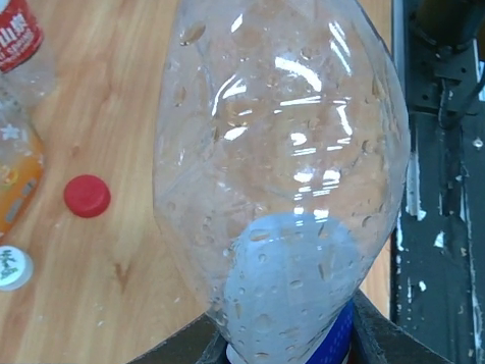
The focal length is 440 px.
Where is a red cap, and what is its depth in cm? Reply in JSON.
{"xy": [86, 195], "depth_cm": 32.7}
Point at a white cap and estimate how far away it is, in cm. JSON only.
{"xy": [6, 267], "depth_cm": 30.0}
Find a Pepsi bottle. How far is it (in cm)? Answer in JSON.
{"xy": [281, 141], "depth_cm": 7.2}
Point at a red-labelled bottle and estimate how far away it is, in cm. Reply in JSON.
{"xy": [2, 23], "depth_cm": 28.3}
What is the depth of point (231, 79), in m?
0.07
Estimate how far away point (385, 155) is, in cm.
8.0
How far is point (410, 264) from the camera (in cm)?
35.8
